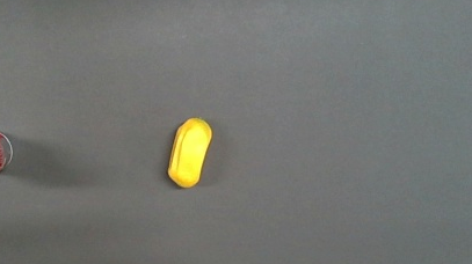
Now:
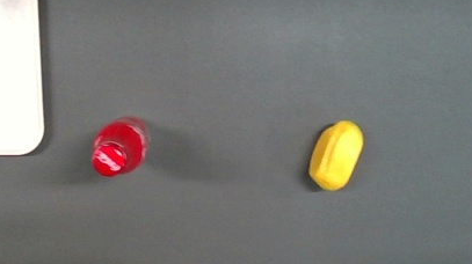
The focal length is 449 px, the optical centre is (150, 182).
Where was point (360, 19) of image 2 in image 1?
[200, 17]
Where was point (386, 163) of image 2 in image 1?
[246, 156]
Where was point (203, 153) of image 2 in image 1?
[65, 160]
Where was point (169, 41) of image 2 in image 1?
[18, 54]
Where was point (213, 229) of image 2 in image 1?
[86, 233]
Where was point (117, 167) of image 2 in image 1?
out of view
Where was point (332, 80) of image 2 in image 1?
[181, 79]
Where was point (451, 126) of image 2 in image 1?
[304, 115]
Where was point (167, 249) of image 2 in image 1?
[44, 256]
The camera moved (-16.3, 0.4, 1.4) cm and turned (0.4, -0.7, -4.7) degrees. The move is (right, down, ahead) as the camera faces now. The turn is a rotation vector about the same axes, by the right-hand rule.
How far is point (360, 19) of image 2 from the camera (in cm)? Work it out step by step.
In image 1: (200, 17)
Lens distortion: small
Corrected for the turn = (200, 17) rotated by (-0.4, 0.7, 4.7) degrees = (219, 25)
Disparity in x = 219 - 360 = -141 px
Pixels from centre = 219 - 150 = 69 px
Depth = (focal length × move right - pixels from centre × move ahead) / disparity = (449 × (-16.3) - 69 × 1.4) / (-141) = (-7318.7 - 96.6) / (-141) = -7415.3 / (-141) = 52.6 cm
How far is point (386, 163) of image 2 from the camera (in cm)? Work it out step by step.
In image 1: (246, 156)
Lens distortion: small
Corrected for the turn = (246, 156) rotated by (-0.4, 0.7, 4.7) degrees = (253, 167)
Disparity in x = 253 - 386 = -133 px
Pixels from centre = 253 - 150 = 103 px
Depth = (focal length × move right - pixels from centre × move ahead) / disparity = (449 × (-16.3) - 103 × 1.4) / (-133) = (-7318.7 - 144.2) / (-133) = -7462.9 / (-133) = 56.1 cm
